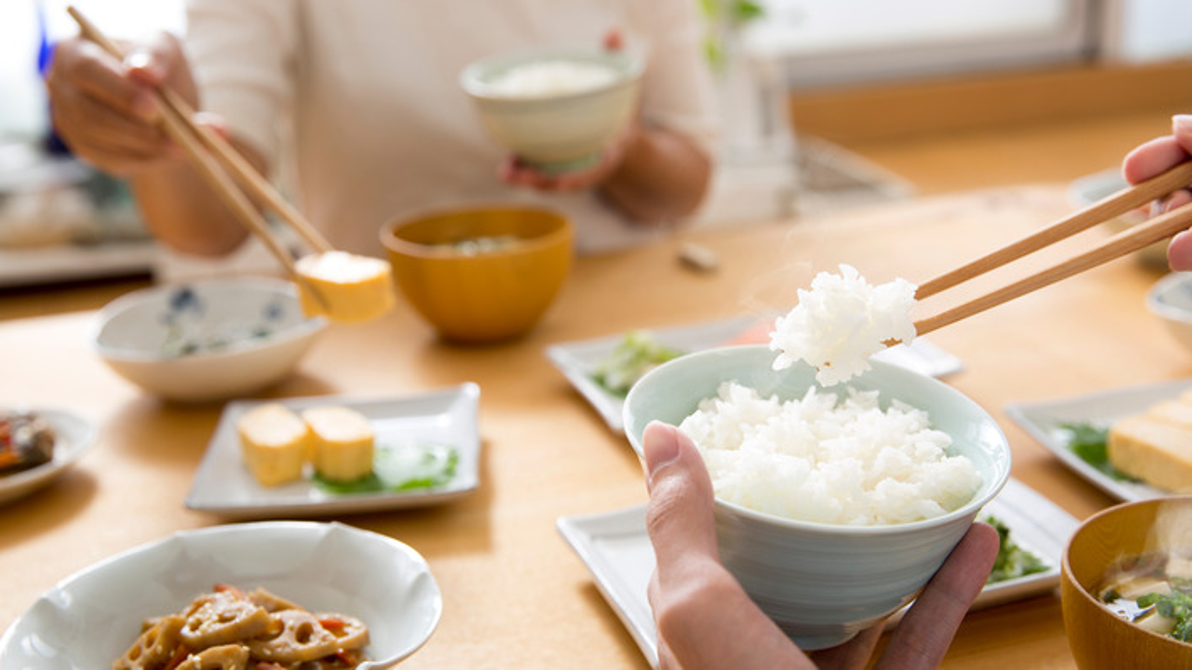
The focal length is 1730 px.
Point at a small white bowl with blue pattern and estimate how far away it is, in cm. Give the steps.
Location: (206, 336)
Edge pixels: (93, 343), (326, 324)
Apparent size = sqrt((326 - 93)^2 + (343 - 324)^2) = 234 px
Actual size ≈ 12.2 cm
Depth = focal length * actual size / apparent size = 1730 * 12.2 / 234 = 90.2 cm
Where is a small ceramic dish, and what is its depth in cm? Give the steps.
Location: (390, 431)
Edge pixels: (187, 495), (477, 434)
Apparent size = sqrt((477 - 187)^2 + (495 - 434)^2) = 296 px
Actual size ≈ 13.3 cm
Depth = focal length * actual size / apparent size = 1730 * 13.3 / 296 = 77.7 cm
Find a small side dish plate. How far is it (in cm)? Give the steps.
Location: (705, 340)
Edge pixels: (553, 363), (955, 356)
Apparent size = sqrt((955 - 553)^2 + (363 - 356)^2) = 402 px
Actual size ≈ 20.5 cm
Depth = focal length * actual size / apparent size = 1730 * 20.5 / 402 = 88.2 cm
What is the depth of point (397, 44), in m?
1.087
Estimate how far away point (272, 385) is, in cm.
88.1
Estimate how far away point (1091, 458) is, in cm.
76.0
